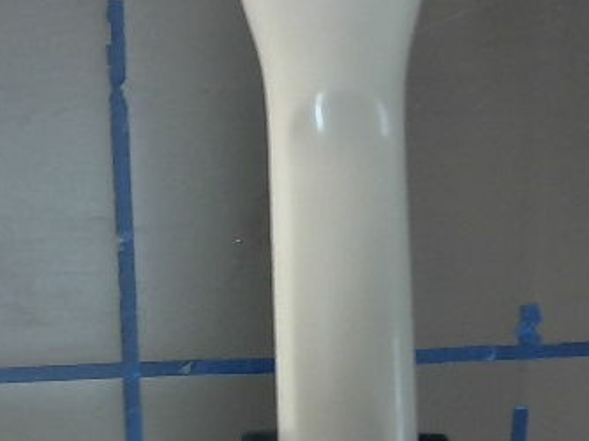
(1) I need to know which of point (584, 69) and point (307, 332) is farther from the camera. Format: JSON
Solution: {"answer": "point (584, 69)"}
(2) From where this photo was taken, how far away is point (2, 362), in metres? Roughly is fine. Format: JSON
Solution: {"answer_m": 0.46}
(3) which one closer to camera, point (334, 170) or point (462, 198)? Format: JSON
Solution: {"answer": "point (334, 170)"}
(4) Point (415, 290) is how far from point (334, 170), in metres? Roughly is fine. Format: JSON
Solution: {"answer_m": 0.36}
(5) the depth at point (512, 240), in metres? Roughly is fine. Format: JSON
Solution: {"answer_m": 0.47}
